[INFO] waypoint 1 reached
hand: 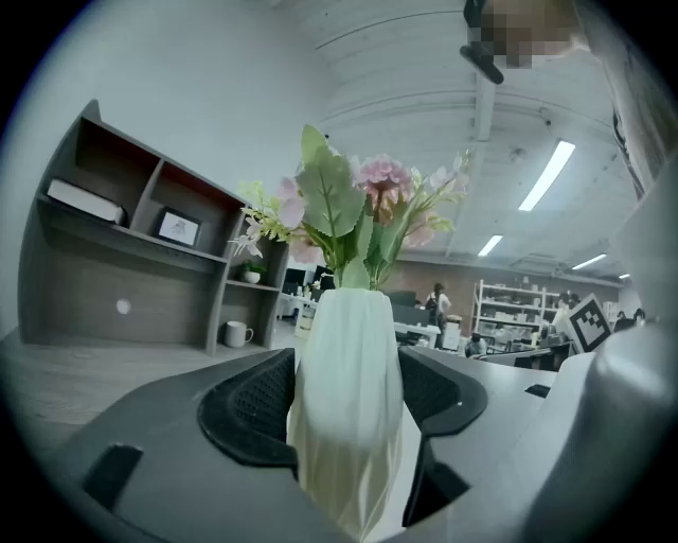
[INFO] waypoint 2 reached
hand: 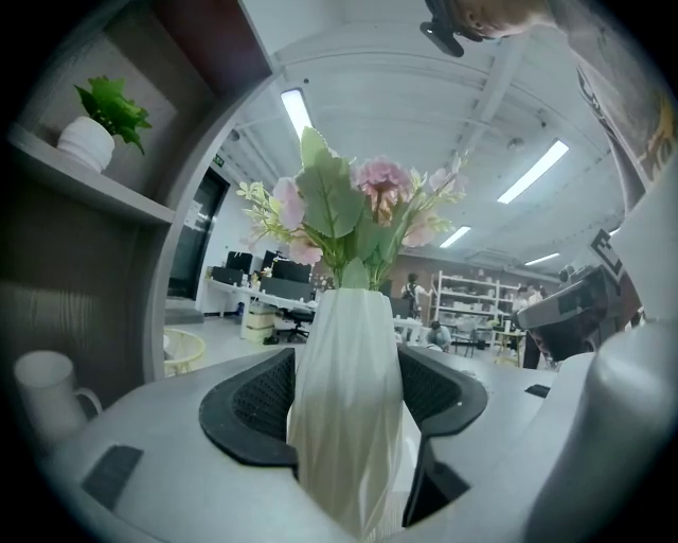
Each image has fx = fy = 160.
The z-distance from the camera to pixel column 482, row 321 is 3.460 m.
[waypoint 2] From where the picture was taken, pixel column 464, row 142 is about 1.296 m away.
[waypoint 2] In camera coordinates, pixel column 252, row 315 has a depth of 2.175 m.
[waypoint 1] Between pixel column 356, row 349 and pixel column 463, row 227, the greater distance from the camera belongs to pixel column 463, row 227.
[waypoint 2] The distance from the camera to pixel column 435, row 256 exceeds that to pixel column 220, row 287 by 1.944 m.
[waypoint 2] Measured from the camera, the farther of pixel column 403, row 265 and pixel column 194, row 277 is pixel column 403, row 265.
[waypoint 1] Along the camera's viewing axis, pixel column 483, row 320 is 3.263 m out.
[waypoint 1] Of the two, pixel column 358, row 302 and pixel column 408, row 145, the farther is pixel column 408, row 145.
